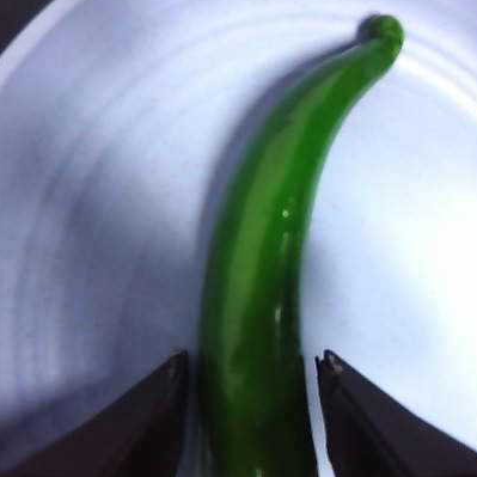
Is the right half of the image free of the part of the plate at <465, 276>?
no
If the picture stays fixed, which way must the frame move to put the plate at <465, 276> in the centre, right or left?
right
